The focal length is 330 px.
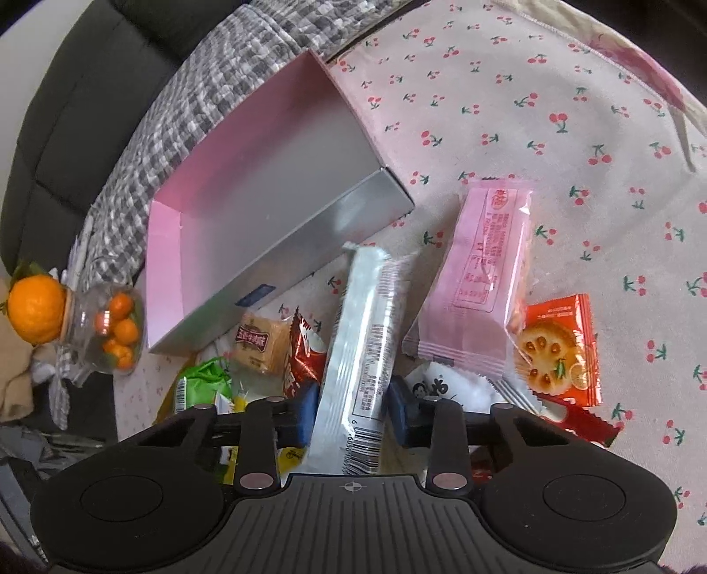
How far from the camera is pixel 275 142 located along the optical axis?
0.291 m

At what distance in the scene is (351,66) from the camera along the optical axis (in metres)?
0.265

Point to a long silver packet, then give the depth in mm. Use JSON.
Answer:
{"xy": [360, 349], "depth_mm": 145}

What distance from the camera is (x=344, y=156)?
23.4cm

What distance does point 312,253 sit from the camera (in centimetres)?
20.3

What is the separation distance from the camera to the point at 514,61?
171 millimetres

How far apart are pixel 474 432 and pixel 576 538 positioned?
0.161 feet

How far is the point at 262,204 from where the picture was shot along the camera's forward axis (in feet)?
0.909

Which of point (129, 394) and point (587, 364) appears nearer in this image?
point (587, 364)

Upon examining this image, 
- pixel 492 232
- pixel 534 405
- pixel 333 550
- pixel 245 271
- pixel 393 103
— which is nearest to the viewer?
pixel 333 550

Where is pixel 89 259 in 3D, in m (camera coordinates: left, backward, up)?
(0.571, -0.538, 0.098)

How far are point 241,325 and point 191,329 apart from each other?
5.1 centimetres

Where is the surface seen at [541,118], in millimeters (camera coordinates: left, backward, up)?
(-115, -155, 114)

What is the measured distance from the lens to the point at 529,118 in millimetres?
160

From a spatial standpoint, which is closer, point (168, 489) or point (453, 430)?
point (168, 489)

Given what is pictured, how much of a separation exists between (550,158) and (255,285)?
0.657ft

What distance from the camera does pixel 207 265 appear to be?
30.1 centimetres

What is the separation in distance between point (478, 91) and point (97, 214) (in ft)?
2.903
